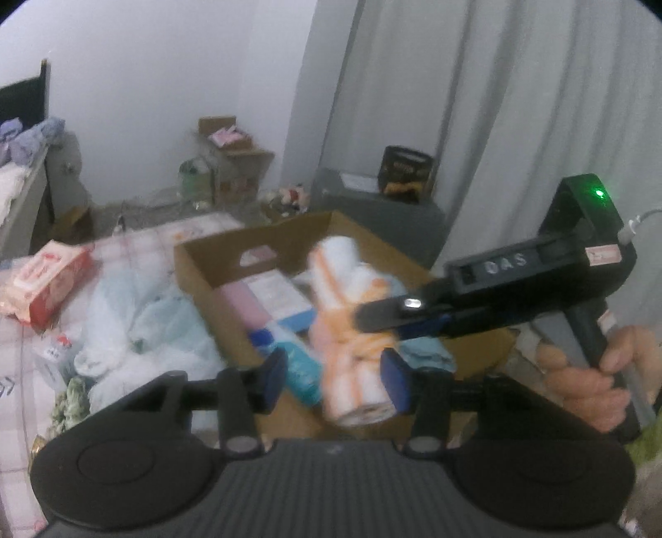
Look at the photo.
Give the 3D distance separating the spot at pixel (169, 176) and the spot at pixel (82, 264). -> 1.6 metres.
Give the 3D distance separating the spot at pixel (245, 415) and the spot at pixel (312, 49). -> 1.7 metres.
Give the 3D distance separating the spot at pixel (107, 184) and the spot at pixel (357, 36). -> 1.7 metres.
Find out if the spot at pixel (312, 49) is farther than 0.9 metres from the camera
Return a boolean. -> True
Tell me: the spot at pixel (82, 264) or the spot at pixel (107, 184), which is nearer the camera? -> The spot at pixel (82, 264).
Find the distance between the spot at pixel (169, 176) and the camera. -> 1.7 metres.
